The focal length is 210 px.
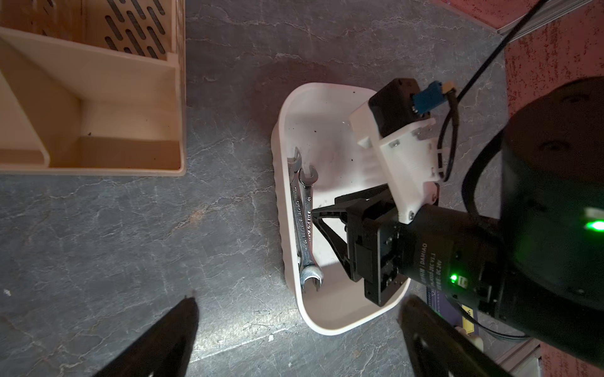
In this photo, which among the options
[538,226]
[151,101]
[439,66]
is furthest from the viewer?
[439,66]

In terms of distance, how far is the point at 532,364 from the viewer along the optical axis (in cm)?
52.9

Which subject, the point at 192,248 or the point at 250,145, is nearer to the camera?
the point at 192,248

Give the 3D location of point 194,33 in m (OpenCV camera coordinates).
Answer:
(-0.116, -0.159, 0.234)

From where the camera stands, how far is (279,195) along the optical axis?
0.237 m

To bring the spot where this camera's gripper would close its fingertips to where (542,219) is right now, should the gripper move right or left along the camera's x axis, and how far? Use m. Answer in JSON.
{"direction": "right", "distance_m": 0.087}

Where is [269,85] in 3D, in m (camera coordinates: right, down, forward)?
(-0.038, -0.120, 0.268)

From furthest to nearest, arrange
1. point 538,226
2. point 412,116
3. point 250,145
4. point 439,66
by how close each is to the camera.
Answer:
point 439,66, point 250,145, point 412,116, point 538,226

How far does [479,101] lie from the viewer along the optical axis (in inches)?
18.90

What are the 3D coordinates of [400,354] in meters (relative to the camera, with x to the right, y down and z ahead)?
(0.164, 0.255, 0.344)

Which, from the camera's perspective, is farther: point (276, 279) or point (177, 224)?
point (276, 279)

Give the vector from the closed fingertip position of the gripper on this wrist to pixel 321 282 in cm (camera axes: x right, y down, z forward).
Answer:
(2.9, 6.4, 17.6)

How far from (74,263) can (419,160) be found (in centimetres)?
29.6

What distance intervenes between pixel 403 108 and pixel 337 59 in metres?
0.215

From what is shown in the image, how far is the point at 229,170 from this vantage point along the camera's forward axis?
0.243m

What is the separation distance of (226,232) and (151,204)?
0.255 feet

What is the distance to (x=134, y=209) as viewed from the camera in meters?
0.204

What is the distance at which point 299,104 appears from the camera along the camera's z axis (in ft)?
0.787

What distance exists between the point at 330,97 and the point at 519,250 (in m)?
0.204

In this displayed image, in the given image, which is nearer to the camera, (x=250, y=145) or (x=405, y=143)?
(x=405, y=143)

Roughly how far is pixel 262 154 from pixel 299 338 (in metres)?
0.225

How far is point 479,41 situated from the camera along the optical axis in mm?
488

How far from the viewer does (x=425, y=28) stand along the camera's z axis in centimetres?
40.6

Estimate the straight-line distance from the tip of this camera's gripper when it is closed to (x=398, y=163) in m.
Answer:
0.114

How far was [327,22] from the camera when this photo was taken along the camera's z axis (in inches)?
12.21

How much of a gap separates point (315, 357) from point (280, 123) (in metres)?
0.280

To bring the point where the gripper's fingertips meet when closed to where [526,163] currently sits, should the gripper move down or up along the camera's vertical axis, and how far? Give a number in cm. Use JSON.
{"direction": "up", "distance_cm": 5.8}
